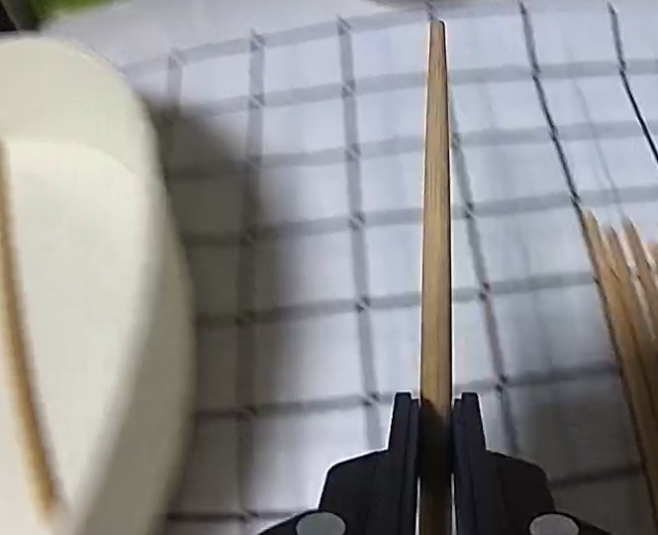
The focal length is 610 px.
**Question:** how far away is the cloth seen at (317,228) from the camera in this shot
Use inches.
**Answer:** 10.0 inches

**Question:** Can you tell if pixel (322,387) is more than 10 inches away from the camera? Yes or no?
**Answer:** no

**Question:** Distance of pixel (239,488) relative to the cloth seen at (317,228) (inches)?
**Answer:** 4.4 inches

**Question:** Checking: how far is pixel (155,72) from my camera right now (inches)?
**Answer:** 12.4 inches

